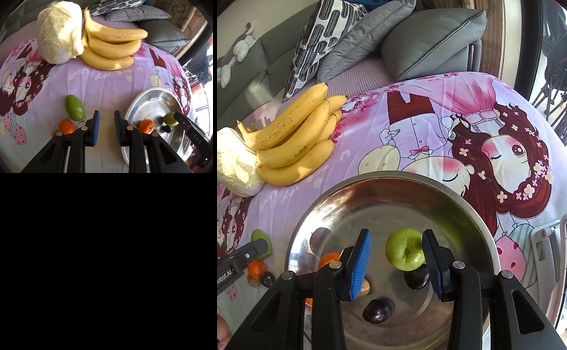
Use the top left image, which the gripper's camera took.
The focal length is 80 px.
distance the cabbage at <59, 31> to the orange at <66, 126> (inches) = 6.6
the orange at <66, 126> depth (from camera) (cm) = 12.3
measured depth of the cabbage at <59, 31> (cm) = 10.2
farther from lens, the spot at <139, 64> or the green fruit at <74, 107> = spot at <139, 64>
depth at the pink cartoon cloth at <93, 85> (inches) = 7.6
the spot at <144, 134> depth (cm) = 6.8
